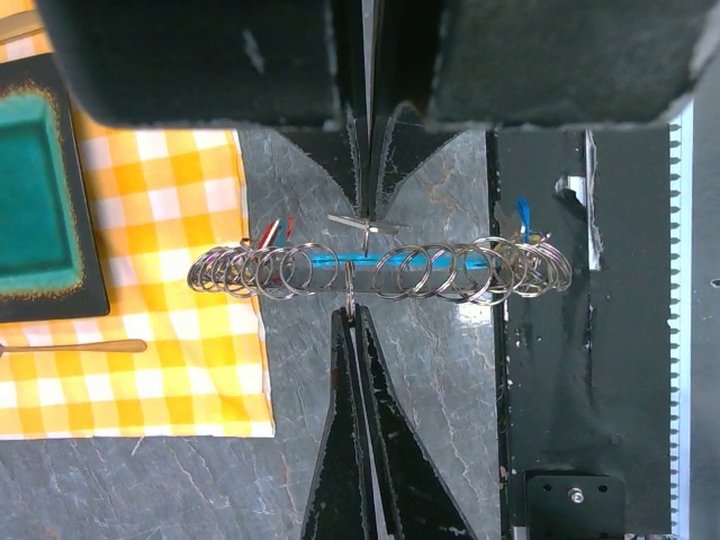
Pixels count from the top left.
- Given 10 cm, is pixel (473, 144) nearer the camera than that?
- No.
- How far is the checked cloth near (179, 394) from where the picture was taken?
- Somewhere near 38.3 cm.
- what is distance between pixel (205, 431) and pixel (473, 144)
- Looks like 32.4 cm.
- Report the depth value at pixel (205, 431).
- That's 38.2 cm.
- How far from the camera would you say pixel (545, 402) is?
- Depth: 33.6 cm.
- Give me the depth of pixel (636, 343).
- Looks like 31.7 cm.
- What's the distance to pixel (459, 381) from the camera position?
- Estimated at 34.7 cm.
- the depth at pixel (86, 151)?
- That's 36.1 cm.
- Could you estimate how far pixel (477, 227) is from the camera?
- It's about 32.6 cm away.
